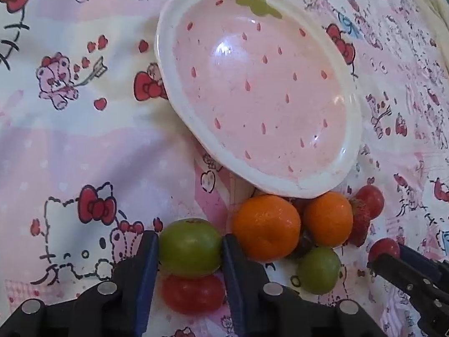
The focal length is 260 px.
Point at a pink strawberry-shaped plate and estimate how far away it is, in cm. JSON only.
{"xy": [255, 78], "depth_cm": 19.6}
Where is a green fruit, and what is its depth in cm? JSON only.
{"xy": [190, 243], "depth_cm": 11.2}
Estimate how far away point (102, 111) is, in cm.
14.8
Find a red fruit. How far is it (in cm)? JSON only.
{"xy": [370, 194], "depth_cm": 19.2}
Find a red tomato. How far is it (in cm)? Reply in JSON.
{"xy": [185, 296], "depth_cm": 12.6}
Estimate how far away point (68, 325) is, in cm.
6.2
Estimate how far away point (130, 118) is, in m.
0.146
